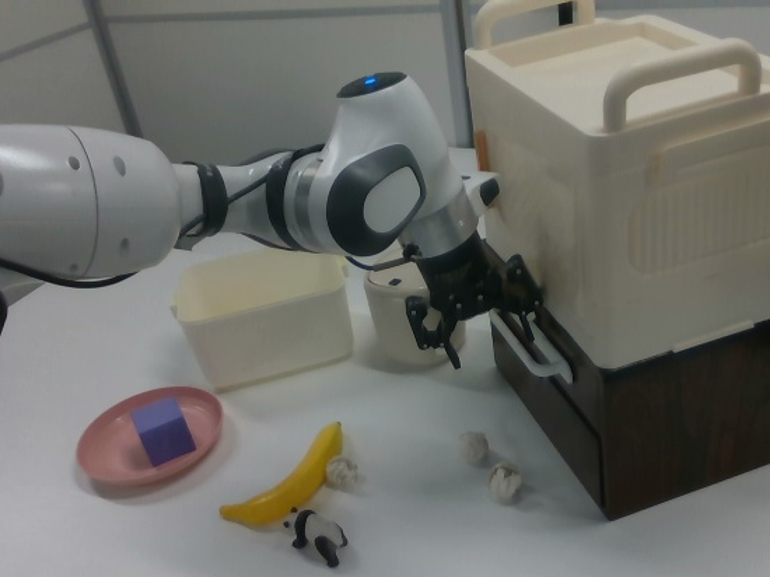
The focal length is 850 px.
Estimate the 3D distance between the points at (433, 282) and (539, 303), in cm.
12.8
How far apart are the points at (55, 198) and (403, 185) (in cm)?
31.0
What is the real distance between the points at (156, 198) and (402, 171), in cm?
24.0
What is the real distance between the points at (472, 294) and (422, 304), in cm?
5.7
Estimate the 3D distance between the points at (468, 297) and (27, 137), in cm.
48.7
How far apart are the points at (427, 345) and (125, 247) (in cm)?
42.6
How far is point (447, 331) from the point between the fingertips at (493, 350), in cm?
7.3
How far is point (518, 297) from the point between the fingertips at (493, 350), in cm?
7.3
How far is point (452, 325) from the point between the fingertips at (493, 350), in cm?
7.3
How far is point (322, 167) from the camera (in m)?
0.76
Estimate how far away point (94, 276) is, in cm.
60.8
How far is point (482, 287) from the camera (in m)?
0.93
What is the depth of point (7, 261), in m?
0.55
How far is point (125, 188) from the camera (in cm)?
58.5
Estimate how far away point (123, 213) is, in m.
0.58
